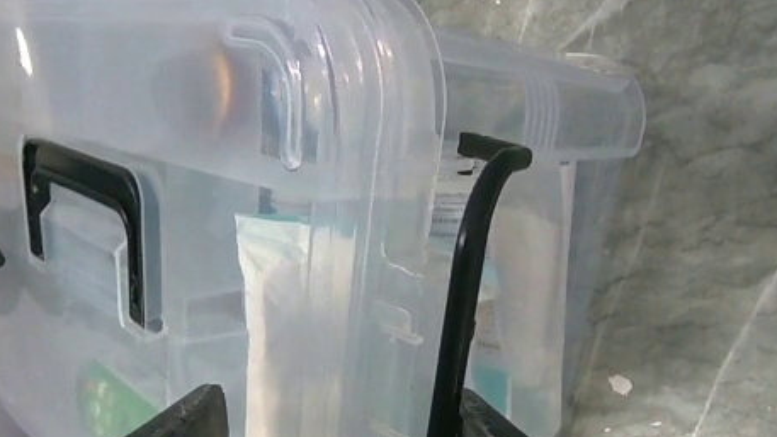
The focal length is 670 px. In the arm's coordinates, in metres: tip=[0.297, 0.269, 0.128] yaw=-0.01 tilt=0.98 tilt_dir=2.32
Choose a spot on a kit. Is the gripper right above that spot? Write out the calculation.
Kit: pixel (194, 123)
Where the gripper would land: (347, 395)
Error right in the image ~ -0.034 m
Error up in the image ~ 0.059 m
Image right, in the arm's axes = (cos(yaw), sin(yaw)) = (cos(-0.01), sin(-0.01)) = (1.000, -0.010)
Image up, in the arm's axes = (-sin(yaw), cos(yaw)) = (0.010, 1.000)
Move = error right * image right + error up * image up = -0.034 * (1.000, -0.010) + 0.059 * (0.010, 1.000) = (-0.033, 0.059) m
New position = tip + move = (0.297, 0.269) + (-0.033, 0.059) = (0.264, 0.328) m
Length of the move = sqrt((-0.033)**2 + 0.059**2) = 0.068 m
Lined up (within 0.02 m)? 0.068 >= 0.02, so no
